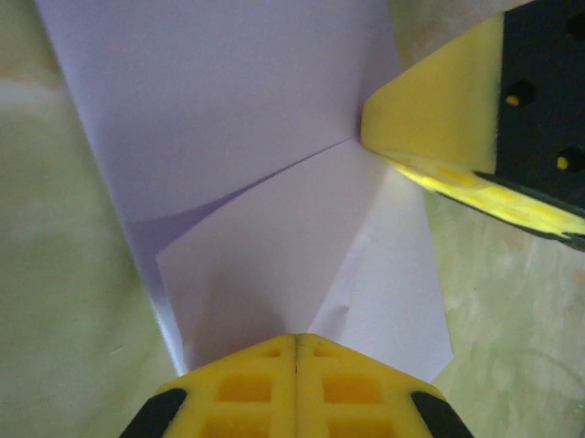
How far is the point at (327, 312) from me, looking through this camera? 0.104 metres.
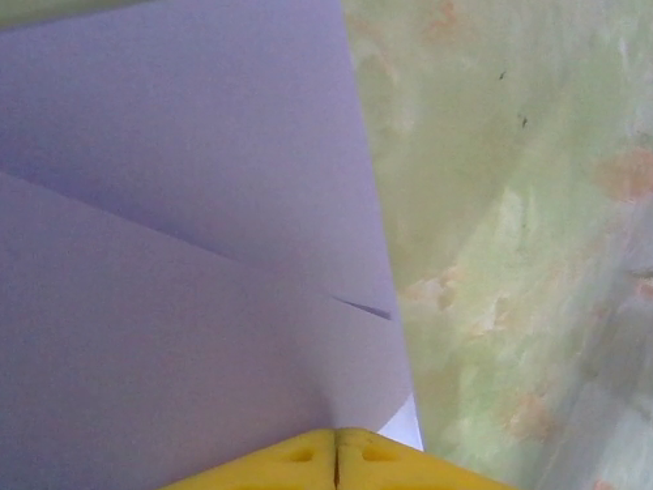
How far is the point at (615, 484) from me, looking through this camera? 0.269 metres.
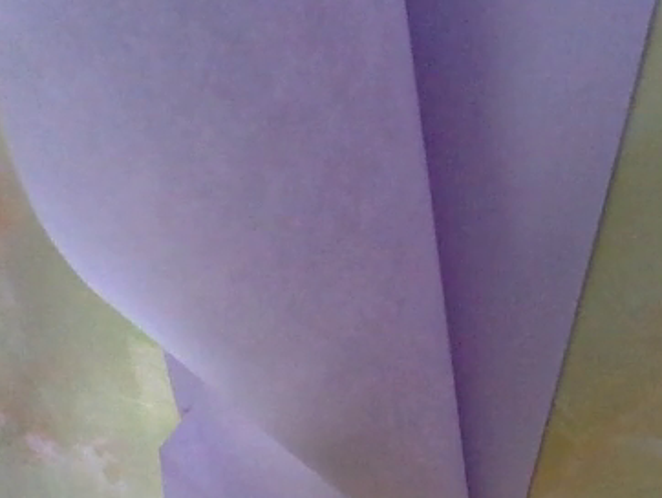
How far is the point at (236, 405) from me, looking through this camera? 0.097 metres.
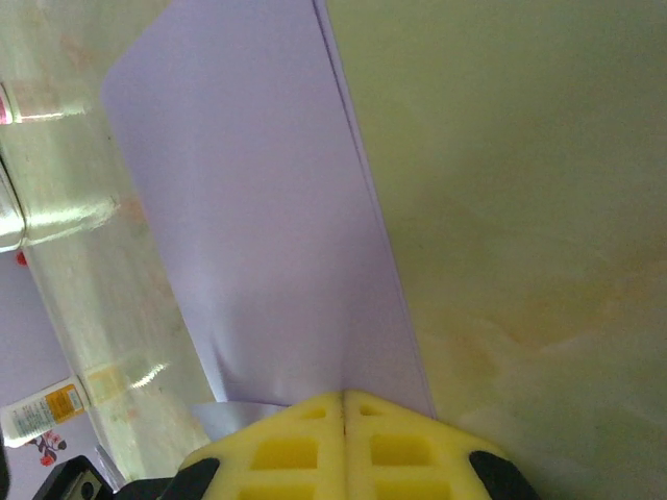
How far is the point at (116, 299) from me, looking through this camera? 0.230 metres.
